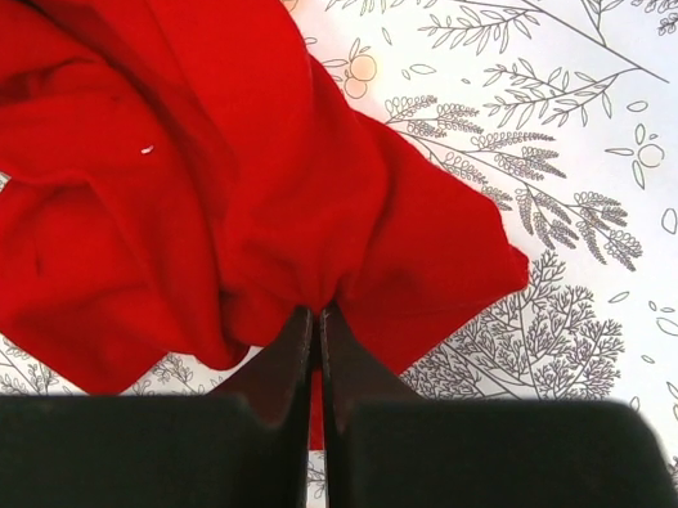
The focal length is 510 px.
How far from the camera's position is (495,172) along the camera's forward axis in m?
0.186

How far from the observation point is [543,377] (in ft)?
0.641

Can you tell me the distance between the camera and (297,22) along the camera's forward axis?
0.188 meters

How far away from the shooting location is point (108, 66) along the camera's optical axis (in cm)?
16.6

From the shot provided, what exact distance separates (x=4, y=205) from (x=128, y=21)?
6.9 centimetres

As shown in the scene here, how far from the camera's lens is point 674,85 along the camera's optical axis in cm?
17.3

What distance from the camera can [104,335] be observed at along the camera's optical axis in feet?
0.556

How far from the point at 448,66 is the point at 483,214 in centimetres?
6.9

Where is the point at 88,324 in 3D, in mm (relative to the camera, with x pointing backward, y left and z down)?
(-165, 84, 24)

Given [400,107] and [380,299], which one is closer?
[380,299]

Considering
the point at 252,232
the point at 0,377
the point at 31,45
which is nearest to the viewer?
the point at 252,232

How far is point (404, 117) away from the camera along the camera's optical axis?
18.8 cm

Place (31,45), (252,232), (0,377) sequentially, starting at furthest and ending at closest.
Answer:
(0,377) > (31,45) > (252,232)

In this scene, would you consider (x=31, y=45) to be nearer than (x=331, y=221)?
No

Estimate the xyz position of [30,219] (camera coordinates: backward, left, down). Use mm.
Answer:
(-152, 96, -11)

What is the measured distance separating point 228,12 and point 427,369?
0.146 meters

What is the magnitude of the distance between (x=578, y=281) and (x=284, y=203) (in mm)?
118

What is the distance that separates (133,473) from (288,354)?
0.069 meters

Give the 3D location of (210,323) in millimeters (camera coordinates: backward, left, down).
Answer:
(-155, 40, 21)

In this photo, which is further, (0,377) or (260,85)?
(0,377)

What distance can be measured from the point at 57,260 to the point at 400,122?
126 millimetres

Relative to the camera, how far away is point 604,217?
0.600ft

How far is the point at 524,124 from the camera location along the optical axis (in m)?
0.182
